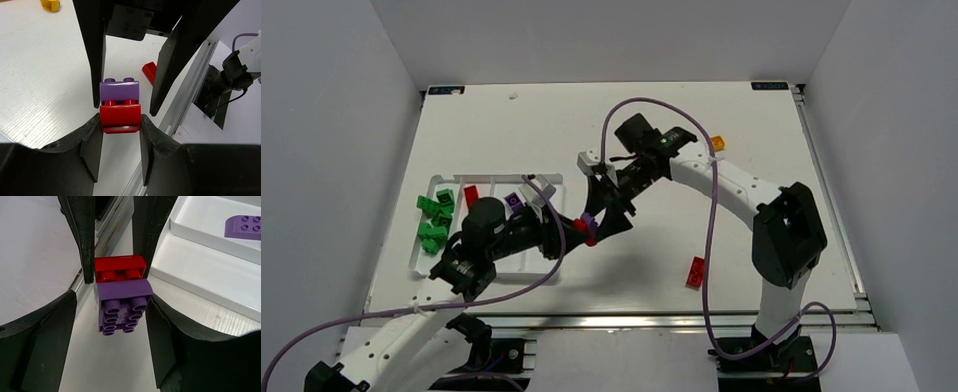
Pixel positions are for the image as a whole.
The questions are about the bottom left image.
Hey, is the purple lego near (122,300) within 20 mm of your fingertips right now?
No

